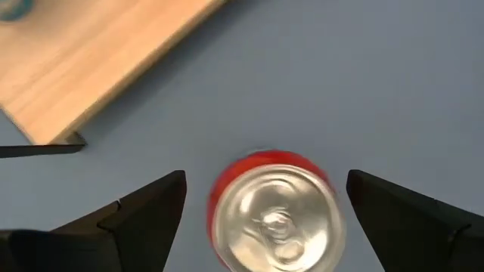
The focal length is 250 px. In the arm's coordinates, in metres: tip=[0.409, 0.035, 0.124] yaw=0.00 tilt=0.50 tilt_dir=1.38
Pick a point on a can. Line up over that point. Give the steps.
Can: pixel (276, 226)
Going straight down, the gripper lands at: (255, 178)
Offset right in the image ≈ 0.011 m
Offset up in the image ≈ -0.027 m
Image right, in the arm's axes = (cos(yaw), sin(yaw)) = (cos(0.00), sin(0.00)) = (1.000, 0.000)
Image up, in the arm's axes = (-sin(yaw), cos(yaw)) = (0.000, 1.000)
Move = offset right × image right + offset up × image up = 0.011 × (1.000, 0.000) + (-0.027) × (0.000, 1.000) = (0.011, -0.027) m
Target = tip + move = (0.409, 0.035) + (0.011, -0.027) = (0.420, 0.008) m
Distance to move = √(0.011² + (-0.027)²) = 0.029 m
Lined up already (within 0.02 m)? 0.029 ≥ 0.02, so no
